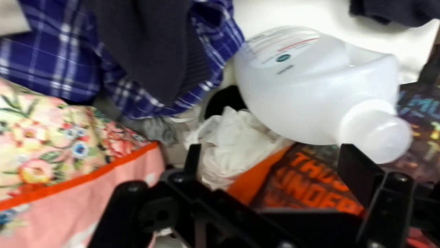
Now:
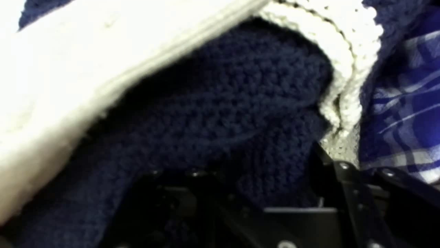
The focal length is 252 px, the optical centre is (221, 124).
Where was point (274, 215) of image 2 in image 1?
on the gripper
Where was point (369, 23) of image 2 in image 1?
out of view
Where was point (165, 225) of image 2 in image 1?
on the gripper
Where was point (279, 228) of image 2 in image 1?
on the gripper
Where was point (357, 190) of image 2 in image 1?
on the gripper
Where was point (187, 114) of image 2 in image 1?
out of view
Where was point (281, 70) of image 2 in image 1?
out of view
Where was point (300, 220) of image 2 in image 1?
on the gripper
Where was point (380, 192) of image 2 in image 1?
on the gripper
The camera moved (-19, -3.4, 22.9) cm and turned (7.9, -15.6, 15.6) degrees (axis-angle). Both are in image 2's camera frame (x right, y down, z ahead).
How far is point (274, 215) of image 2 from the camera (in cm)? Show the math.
Match in image 1: it moves with the camera, so can't triangulate
Depth ~ 9.0 cm
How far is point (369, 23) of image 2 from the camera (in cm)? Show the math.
Match in image 1: out of view, so can't triangulate
Depth ~ 11.7 cm
